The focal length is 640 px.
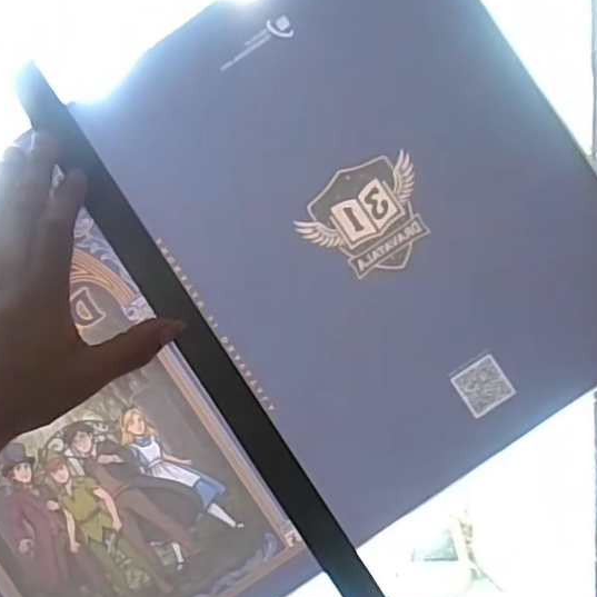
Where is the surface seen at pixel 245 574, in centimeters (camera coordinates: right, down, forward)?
(-3.2, 16.5, 36.9)

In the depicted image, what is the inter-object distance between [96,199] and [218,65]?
108 mm

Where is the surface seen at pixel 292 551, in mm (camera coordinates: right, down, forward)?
(-4, 152, 373)

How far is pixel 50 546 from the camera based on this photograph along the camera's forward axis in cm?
35.5

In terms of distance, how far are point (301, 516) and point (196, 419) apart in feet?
0.281

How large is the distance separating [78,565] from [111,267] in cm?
17.9

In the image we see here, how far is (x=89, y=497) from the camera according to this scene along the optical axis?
0.360 m

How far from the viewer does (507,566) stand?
0.556 metres

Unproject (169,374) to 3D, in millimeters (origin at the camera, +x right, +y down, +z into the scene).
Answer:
(-77, 45, 371)

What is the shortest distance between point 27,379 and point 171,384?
83mm

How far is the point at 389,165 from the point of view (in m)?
0.395

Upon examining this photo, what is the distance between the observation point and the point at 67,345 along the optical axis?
1.120 ft

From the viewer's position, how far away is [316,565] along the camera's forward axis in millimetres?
374

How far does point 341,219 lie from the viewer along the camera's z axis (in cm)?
39.1

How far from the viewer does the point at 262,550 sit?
0.372m

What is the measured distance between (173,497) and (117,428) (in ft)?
0.175

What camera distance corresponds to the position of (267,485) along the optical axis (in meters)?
0.374

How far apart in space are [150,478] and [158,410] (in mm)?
41
